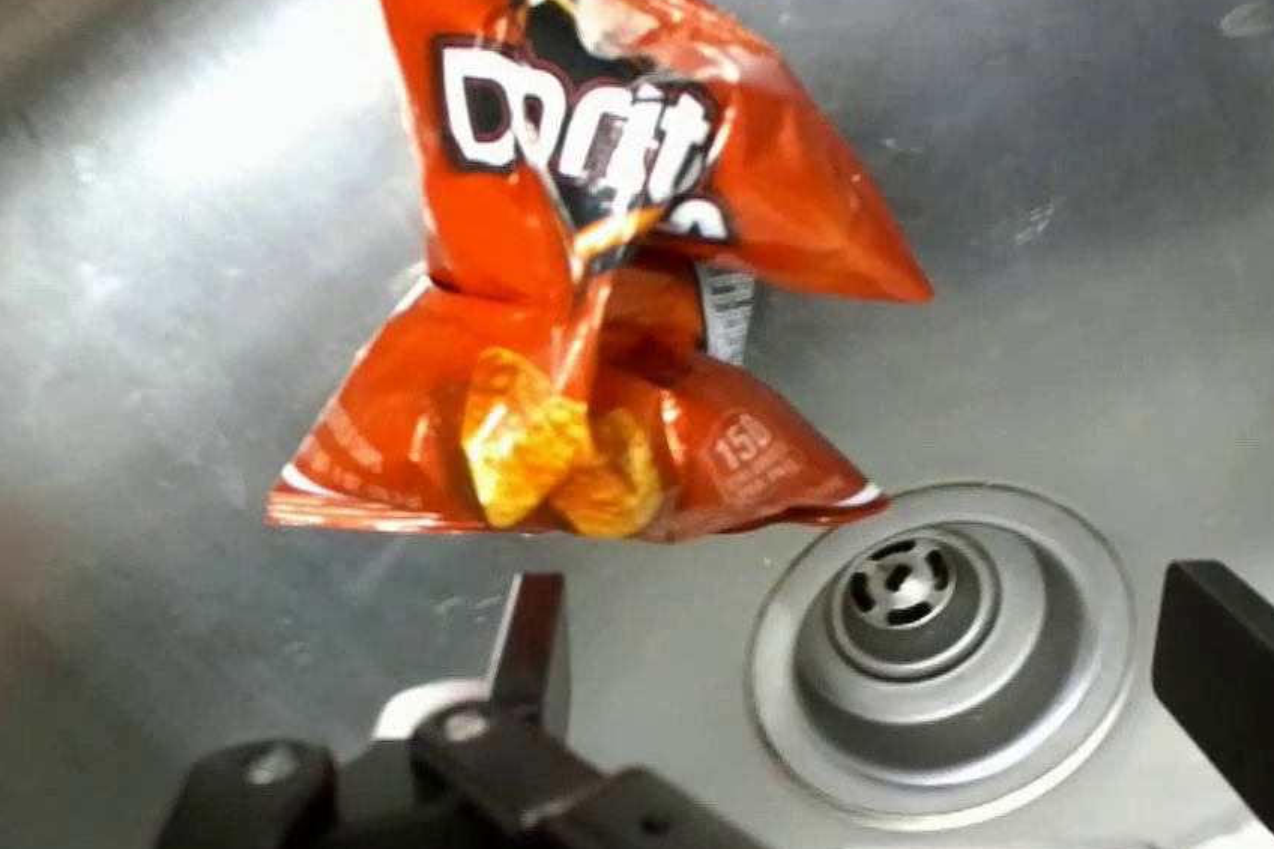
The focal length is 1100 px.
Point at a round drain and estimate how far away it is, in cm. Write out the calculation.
Pixel: (942, 634)
Opposite edges: (773, 750), (1118, 566)
Size in pixels = √((1118 − 773)² + (750 − 566)²) = 391 px
True size ≈ 10.9 cm
Depth = focal length × true size / size in pixels = 1100 × 10.9 / 391 = 30.7 cm
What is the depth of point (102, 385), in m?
0.258
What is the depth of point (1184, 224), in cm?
26.4
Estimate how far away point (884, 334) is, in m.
0.272
